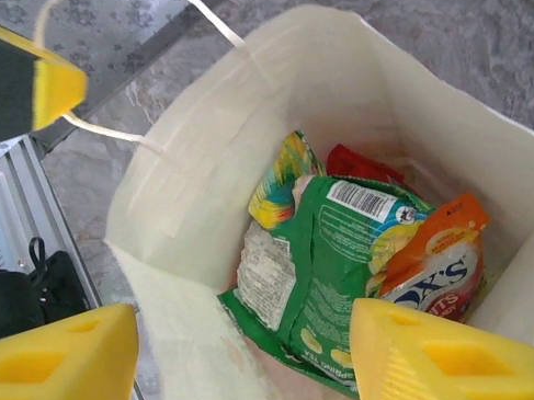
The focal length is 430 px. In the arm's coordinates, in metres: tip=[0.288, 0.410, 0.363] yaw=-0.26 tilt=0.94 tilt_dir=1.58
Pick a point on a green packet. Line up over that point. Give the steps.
Green packet: at (302, 274)
Going straight down, the gripper lands at: (377, 352)
Gap right in the picture ~ -0.027 m
Gap up in the picture ~ 0.043 m
Picture right, in the arm's axes = (cos(yaw), sin(yaw)) = (cos(-0.26), sin(-0.26)) = (0.966, -0.257)
Picture up, in the arm's axes = (-sin(yaw), cos(yaw)) = (0.257, 0.966)
Move = gap right * picture right + gap up * picture up = -0.027 * (0.966, -0.257) + 0.043 * (0.257, 0.966) = (-0.015, 0.048) m
Target = tip + move = (0.288, 0.410) + (-0.015, 0.048) = (0.273, 0.458) m
Length of the move = sqrt((-0.015)**2 + 0.048**2) = 0.050 m
Lined up before moving (within 0.02 m)? 0.050 >= 0.02, so no
